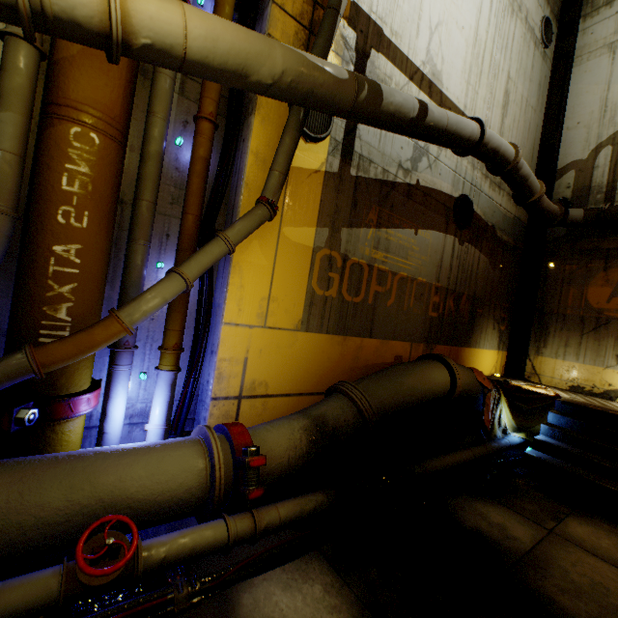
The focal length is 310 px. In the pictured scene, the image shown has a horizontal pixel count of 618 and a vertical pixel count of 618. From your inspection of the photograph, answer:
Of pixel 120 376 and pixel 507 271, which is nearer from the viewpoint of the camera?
pixel 120 376

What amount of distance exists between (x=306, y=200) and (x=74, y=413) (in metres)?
4.04

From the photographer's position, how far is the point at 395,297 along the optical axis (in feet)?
20.9

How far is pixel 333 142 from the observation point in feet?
16.7

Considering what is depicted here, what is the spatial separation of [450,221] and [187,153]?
19.2 feet

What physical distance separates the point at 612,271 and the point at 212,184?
10.2 m

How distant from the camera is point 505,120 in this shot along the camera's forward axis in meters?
8.38

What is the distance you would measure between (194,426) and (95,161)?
3.59m

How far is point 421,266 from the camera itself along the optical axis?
22.3 ft

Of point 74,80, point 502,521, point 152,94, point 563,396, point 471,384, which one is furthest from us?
point 563,396

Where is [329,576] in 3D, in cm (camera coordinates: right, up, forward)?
(19, -241, 278)

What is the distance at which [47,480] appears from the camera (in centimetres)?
241

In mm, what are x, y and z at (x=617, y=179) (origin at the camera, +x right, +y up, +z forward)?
(8354, 3517, 8367)

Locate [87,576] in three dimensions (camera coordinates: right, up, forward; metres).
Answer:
(-1.47, -1.78, 2.05)

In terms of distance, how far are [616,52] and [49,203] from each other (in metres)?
14.0

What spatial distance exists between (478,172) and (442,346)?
4.49m

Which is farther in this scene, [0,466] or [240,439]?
[240,439]

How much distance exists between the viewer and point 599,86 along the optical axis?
352 inches

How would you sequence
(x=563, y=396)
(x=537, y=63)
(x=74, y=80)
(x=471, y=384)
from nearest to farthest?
(x=74, y=80) < (x=471, y=384) < (x=563, y=396) < (x=537, y=63)

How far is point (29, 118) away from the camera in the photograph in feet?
9.29

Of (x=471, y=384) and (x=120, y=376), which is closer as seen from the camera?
(x=120, y=376)

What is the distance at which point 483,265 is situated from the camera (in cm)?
840

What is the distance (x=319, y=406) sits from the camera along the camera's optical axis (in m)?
4.23
